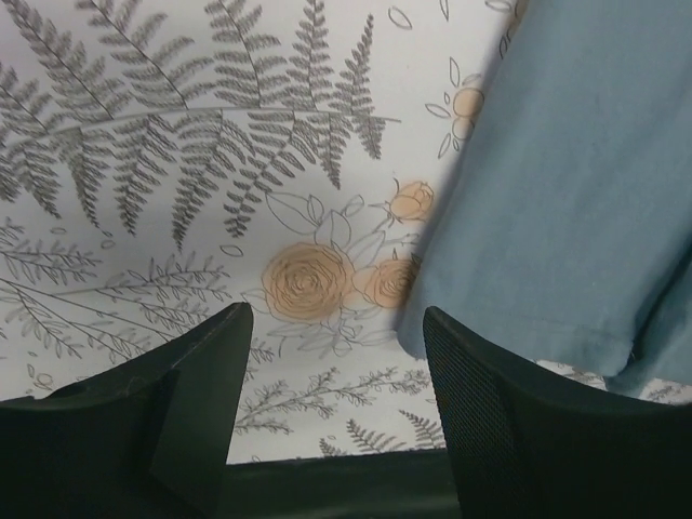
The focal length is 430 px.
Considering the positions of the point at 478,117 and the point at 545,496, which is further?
the point at 478,117

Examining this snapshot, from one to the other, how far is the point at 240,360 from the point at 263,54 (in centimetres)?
10.2

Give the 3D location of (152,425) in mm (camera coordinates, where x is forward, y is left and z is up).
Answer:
(76, 33, -29)

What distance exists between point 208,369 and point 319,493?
19.0 centimetres

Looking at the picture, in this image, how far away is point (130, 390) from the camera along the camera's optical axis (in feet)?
0.24

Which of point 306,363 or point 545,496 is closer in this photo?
point 545,496

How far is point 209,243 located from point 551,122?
14.8cm

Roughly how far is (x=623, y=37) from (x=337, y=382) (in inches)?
7.59

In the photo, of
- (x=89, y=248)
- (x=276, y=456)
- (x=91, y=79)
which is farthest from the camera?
(x=276, y=456)

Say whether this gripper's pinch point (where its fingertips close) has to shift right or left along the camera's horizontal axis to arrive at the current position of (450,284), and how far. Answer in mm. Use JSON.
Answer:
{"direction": "right", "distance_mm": 53}

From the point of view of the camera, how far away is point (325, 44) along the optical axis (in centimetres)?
14.4

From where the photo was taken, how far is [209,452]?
0.11 m

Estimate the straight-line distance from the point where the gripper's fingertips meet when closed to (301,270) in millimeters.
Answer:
39

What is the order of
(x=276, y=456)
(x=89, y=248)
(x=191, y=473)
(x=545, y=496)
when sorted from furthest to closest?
(x=276, y=456), (x=89, y=248), (x=191, y=473), (x=545, y=496)

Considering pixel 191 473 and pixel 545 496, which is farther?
pixel 191 473

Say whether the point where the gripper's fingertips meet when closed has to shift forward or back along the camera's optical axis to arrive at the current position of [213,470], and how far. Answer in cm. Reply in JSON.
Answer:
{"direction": "back", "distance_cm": 3.9}

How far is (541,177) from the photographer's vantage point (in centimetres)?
18.4

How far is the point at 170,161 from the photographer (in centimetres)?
15.1

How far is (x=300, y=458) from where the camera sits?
23.9 cm

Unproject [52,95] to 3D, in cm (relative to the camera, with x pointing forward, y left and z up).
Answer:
(13.5, 9.2, 5.4)

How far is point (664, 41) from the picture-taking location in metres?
0.17

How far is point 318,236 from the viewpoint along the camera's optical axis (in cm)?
17.7

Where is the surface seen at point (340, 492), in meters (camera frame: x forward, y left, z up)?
(0.260, -0.002, -0.141)

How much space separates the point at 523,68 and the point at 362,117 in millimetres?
65

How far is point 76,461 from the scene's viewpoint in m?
0.06

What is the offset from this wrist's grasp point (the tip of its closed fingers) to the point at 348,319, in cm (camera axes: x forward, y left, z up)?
(5.0, -0.7, -0.8)

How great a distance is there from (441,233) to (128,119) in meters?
0.12
